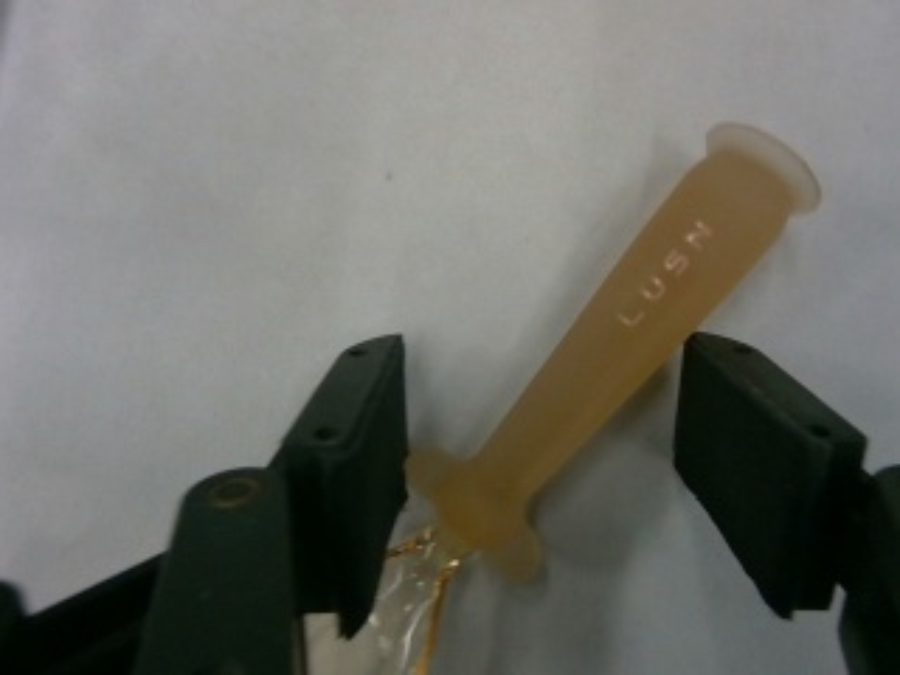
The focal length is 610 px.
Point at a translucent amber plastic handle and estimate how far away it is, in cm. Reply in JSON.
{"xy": [712, 232], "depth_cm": 9.3}
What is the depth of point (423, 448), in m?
0.108
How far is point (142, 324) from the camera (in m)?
0.110
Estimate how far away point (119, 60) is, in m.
0.113
